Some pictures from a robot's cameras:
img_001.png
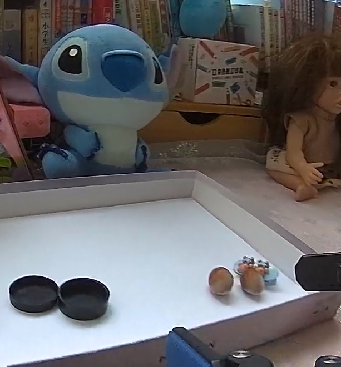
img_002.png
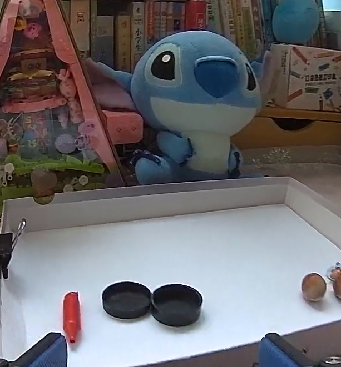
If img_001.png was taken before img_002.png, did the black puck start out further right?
No
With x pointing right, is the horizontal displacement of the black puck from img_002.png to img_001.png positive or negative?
Negative
